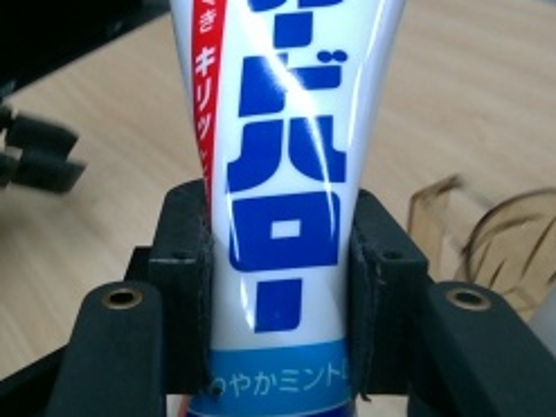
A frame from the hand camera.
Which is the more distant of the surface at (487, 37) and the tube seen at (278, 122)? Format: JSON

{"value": "surface at (487, 37)"}

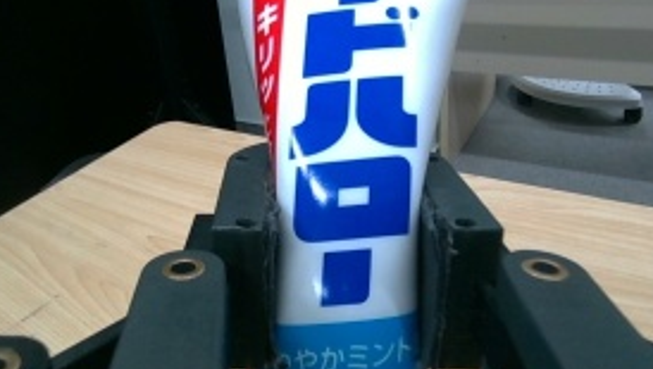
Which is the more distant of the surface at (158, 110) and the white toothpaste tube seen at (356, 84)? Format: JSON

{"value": "surface at (158, 110)"}

